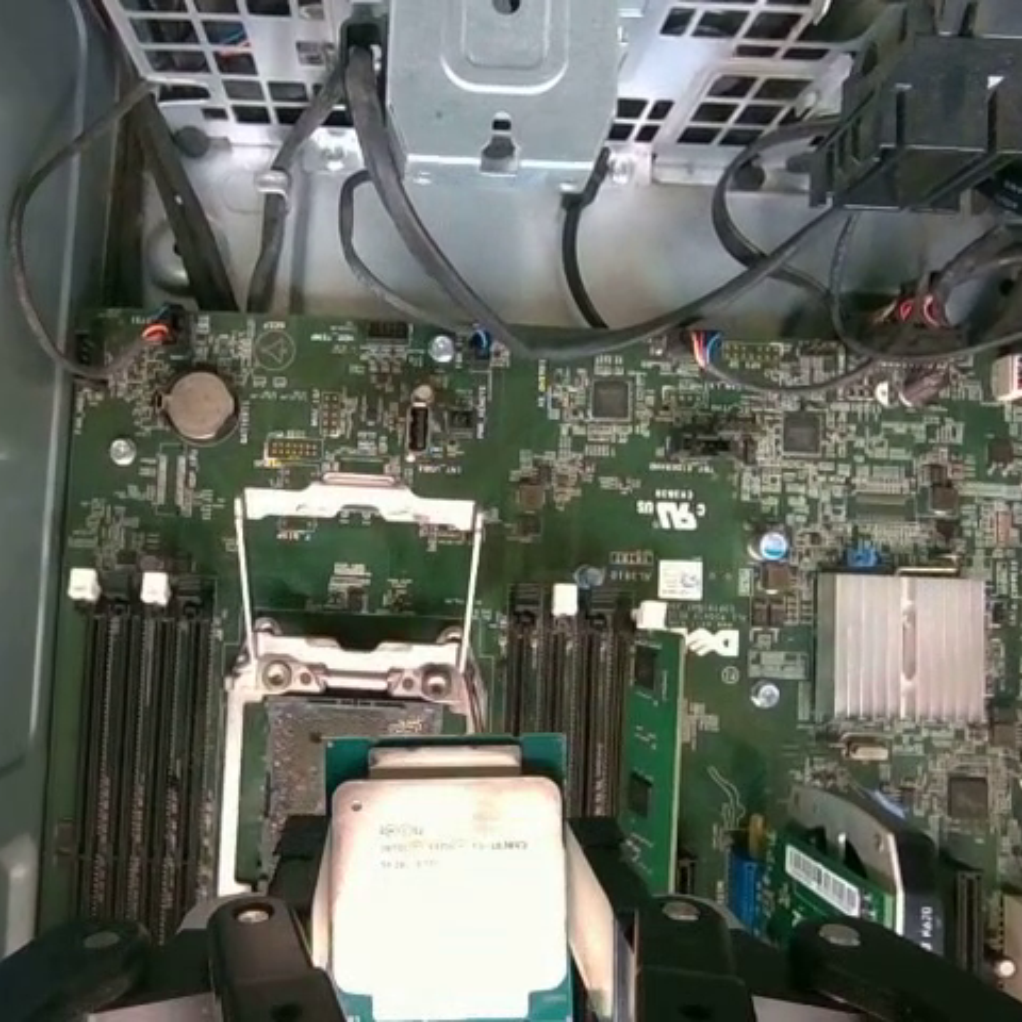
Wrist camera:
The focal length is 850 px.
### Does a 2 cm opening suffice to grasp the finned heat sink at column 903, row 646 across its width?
no

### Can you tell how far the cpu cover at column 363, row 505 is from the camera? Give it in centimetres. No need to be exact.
25 cm

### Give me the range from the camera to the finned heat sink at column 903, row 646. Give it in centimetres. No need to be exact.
24 cm

